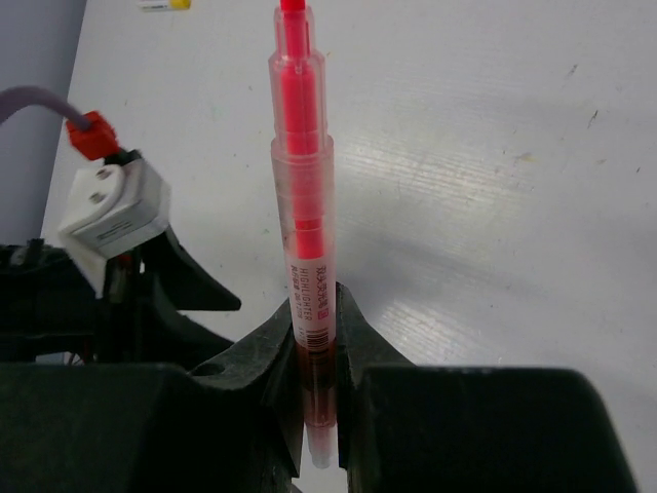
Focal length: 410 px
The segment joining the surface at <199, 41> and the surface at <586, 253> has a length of forty-nine centimetres.
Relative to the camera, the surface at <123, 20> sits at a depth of sixty-three centimetres.
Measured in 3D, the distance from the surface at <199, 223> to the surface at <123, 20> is thirty-nine centimetres.
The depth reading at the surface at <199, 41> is fifty-one centimetres.
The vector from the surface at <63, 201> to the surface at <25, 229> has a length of fifteen centimetres.
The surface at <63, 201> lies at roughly seventy-two centimetres from the camera.
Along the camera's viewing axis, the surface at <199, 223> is forty-nine centimetres out.
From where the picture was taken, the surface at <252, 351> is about nine centimetres away.
